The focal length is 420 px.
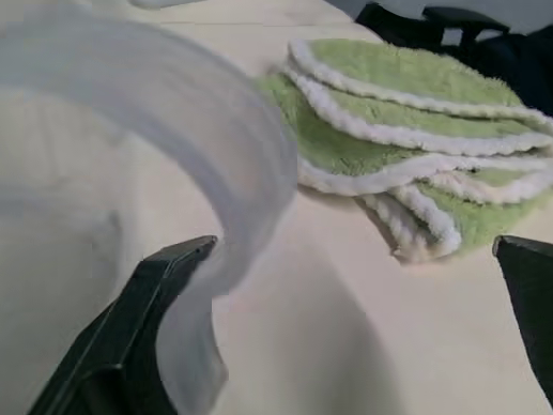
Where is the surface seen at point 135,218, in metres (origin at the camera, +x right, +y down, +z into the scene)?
(-0.050, 0.004, 0.153)

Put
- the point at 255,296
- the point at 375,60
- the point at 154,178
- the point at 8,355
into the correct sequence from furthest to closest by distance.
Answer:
the point at 375,60
the point at 154,178
the point at 255,296
the point at 8,355

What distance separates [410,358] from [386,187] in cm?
7.0

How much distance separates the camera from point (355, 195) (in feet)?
0.58

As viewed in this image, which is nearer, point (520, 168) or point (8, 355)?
point (8, 355)

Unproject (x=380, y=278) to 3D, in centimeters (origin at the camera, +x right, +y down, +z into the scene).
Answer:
(3.8, 2.6, 15.4)

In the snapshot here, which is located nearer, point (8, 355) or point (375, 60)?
point (8, 355)

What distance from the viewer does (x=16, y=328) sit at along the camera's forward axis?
112 mm

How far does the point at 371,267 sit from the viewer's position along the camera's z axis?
157 millimetres

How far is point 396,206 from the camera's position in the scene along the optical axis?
6.92 inches

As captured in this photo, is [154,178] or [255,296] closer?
[255,296]

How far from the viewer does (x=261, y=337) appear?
0.409 ft

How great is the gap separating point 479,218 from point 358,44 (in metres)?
0.13

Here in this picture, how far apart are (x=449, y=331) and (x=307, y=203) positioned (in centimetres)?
7.4

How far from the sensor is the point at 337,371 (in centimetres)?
12.1

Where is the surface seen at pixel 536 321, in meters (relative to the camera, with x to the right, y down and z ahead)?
(0.052, 0.023, 0.082)

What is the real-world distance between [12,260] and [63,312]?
0.03 m

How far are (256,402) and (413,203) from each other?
3.99 inches

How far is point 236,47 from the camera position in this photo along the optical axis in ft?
0.93

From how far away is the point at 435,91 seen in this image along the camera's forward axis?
0.22m

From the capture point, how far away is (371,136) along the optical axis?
0.584 ft

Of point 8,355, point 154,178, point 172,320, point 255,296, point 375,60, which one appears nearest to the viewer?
point 172,320

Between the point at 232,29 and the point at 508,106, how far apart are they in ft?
0.63
